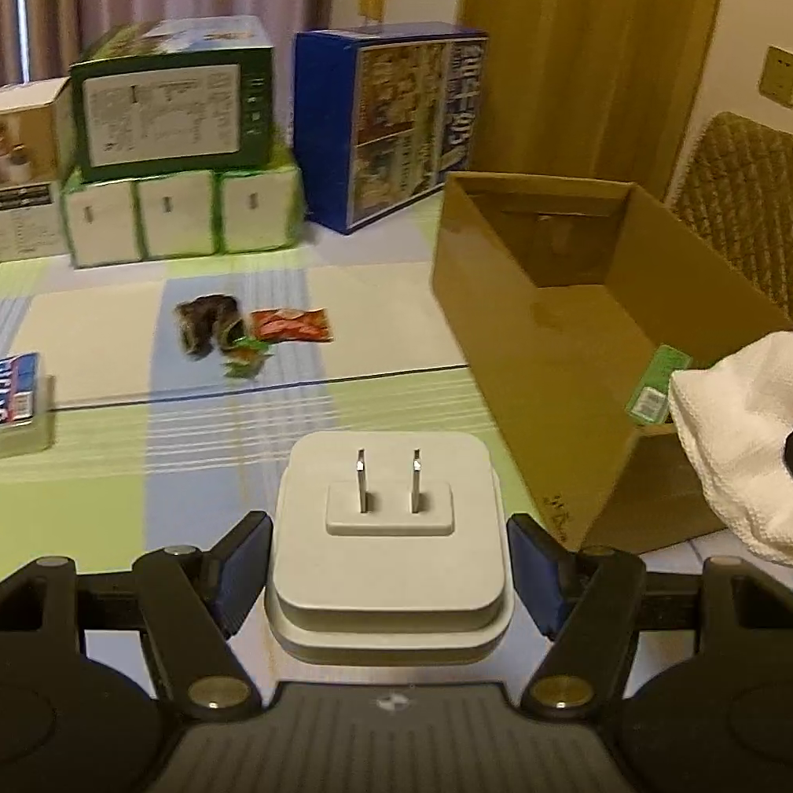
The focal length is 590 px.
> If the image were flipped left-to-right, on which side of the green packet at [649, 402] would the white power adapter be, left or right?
right
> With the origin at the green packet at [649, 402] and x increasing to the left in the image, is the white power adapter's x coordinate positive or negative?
positive
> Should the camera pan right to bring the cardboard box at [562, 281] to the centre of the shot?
yes
